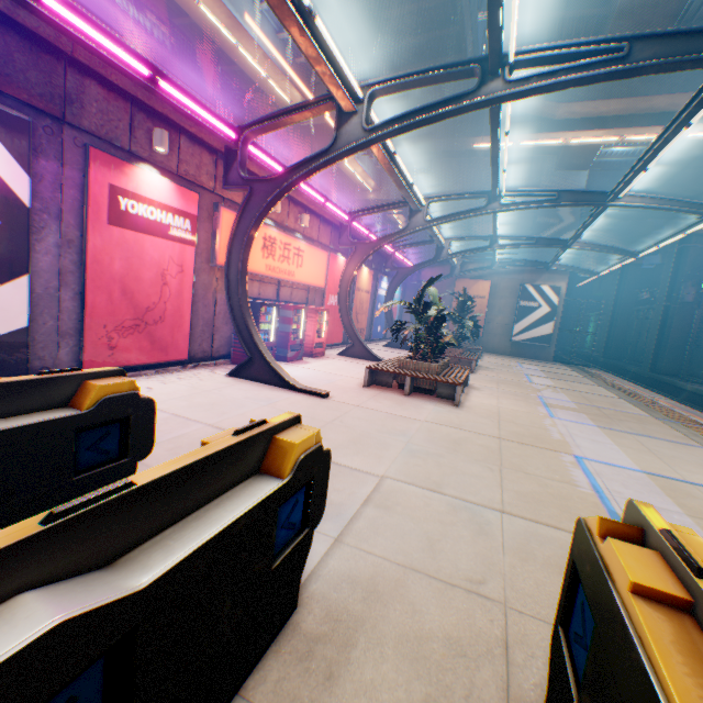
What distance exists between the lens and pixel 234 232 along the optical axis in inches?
355

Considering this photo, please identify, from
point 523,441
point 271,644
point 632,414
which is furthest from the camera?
point 632,414

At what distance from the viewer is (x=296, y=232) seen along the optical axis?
44.5 ft

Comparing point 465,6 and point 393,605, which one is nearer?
point 393,605

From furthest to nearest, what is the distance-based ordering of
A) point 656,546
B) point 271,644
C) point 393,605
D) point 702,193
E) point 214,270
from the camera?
point 702,193
point 214,270
point 393,605
point 271,644
point 656,546

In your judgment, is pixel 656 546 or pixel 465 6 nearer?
pixel 656 546

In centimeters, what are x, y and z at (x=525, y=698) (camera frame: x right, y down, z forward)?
(105, 210, 213)

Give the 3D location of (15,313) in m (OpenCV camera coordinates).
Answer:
(-5.66, -0.64, 5.93)

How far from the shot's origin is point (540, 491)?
193 inches

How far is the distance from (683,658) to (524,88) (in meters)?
8.05

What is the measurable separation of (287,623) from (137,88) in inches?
371

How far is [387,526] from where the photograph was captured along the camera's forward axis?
3658mm

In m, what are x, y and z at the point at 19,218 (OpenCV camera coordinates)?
(-5.46, -2.19, 5.77)

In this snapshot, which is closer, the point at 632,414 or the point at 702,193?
the point at 632,414

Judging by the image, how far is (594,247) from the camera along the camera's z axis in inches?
707

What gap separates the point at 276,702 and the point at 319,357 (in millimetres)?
12814

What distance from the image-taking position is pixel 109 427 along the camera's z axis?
302 centimetres

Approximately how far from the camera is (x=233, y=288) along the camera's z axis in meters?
9.18

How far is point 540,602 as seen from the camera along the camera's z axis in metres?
2.89

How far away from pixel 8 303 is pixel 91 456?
4.85 m

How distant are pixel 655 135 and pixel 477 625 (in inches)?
942

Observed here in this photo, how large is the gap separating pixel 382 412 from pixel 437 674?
5629mm

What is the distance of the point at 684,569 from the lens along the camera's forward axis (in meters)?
1.30
